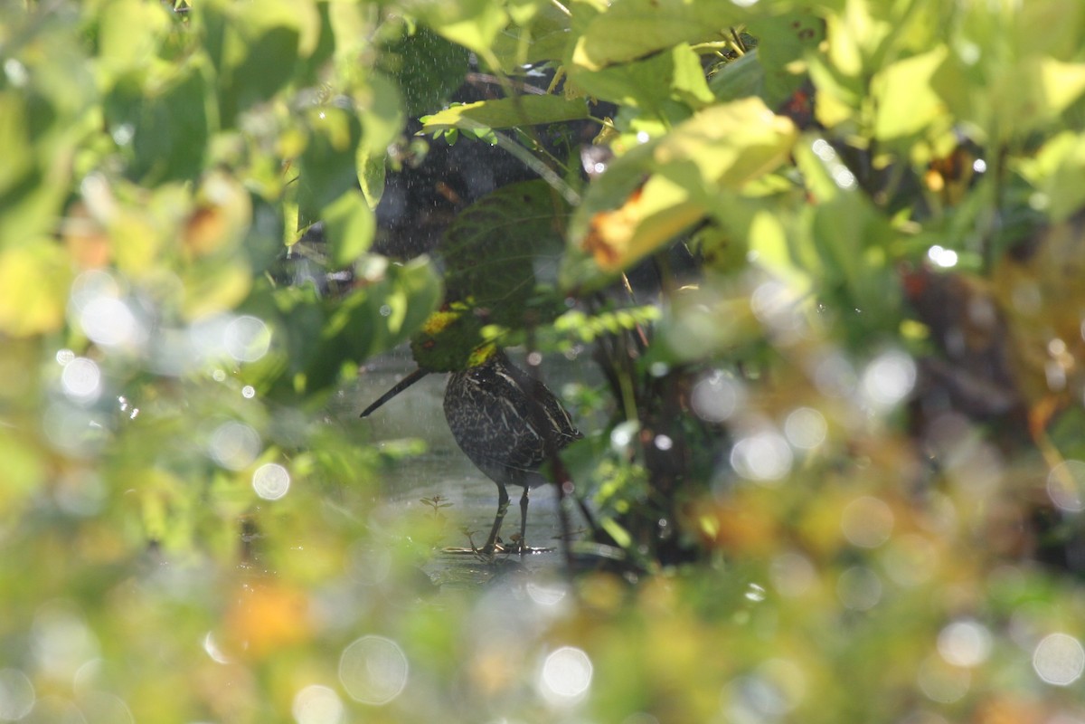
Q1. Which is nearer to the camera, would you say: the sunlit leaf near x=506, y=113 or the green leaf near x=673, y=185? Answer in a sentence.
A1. The green leaf is in front.

